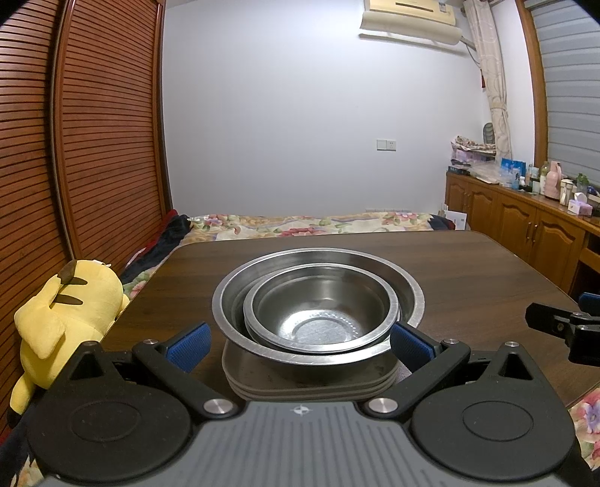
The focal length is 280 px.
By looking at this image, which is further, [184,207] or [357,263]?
[184,207]

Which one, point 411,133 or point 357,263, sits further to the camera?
point 411,133

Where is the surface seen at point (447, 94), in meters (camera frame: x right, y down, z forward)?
(1.306, -1.500, 1.945)

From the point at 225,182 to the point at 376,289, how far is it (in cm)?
225.1

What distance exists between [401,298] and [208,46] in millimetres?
2577

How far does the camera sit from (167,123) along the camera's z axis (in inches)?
80.10

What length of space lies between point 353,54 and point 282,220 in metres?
1.61

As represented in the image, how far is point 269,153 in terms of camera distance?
2189 millimetres

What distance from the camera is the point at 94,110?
0.69 m

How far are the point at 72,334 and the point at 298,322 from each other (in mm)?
578

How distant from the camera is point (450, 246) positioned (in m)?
0.51

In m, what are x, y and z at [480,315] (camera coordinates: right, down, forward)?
(0.226, 0.070, 0.300)

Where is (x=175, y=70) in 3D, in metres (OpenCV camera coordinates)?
(-1.122, -1.670, 1.836)

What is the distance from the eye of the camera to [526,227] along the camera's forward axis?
1.26 m

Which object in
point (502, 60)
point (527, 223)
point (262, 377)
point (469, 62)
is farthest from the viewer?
point (469, 62)

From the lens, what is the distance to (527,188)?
1401 mm

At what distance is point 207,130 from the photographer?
2086 mm

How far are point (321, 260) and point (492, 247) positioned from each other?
0.42 m

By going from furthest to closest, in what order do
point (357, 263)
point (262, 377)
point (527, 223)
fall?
point (527, 223) > point (357, 263) > point (262, 377)

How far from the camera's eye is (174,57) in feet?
5.85

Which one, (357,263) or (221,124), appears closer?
(357,263)

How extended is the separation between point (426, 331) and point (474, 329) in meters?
0.07

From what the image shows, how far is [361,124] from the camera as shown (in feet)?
6.88
